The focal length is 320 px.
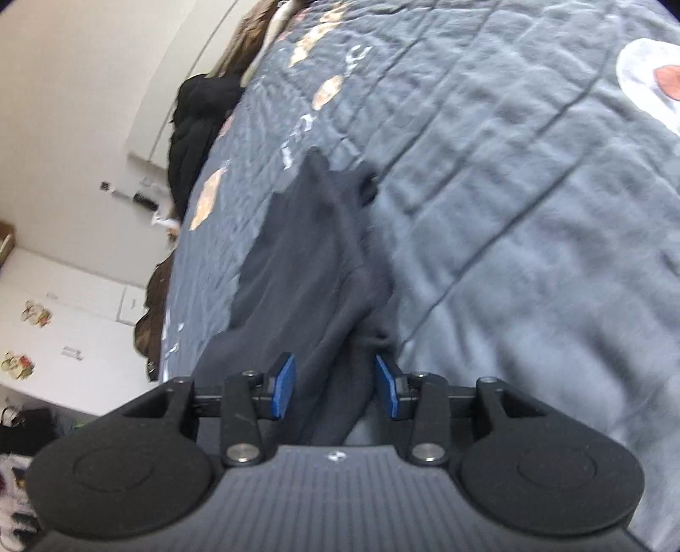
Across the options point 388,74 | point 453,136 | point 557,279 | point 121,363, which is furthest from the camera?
point 121,363

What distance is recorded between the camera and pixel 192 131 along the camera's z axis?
1.184 meters

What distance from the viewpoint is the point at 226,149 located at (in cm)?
85.3

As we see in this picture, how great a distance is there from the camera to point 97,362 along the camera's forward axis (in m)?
1.592

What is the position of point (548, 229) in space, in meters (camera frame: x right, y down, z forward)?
(0.089, -0.023, 0.109)

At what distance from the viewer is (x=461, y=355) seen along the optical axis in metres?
0.124

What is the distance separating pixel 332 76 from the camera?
36.9 centimetres

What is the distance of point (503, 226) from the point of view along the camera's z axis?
0.412 ft

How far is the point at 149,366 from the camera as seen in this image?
1192 mm

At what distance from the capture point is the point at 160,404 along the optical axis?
75 millimetres

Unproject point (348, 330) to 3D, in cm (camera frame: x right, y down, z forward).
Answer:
(0.6, 2.1, 14.8)

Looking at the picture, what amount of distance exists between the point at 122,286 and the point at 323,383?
2603mm

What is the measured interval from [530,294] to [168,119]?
6.069ft

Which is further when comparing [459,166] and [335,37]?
[335,37]

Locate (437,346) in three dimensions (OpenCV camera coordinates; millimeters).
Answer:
(45, 27, 135)

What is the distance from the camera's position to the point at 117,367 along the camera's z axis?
1686mm

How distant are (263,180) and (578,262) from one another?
427 millimetres

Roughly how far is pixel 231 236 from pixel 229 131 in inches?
26.64

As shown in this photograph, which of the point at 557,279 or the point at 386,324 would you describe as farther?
the point at 386,324

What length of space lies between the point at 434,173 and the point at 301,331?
122 mm

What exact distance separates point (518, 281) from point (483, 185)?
55 millimetres

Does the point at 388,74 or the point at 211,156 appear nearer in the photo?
the point at 388,74

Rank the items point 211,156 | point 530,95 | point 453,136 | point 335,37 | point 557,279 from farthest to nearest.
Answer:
point 211,156, point 335,37, point 453,136, point 530,95, point 557,279
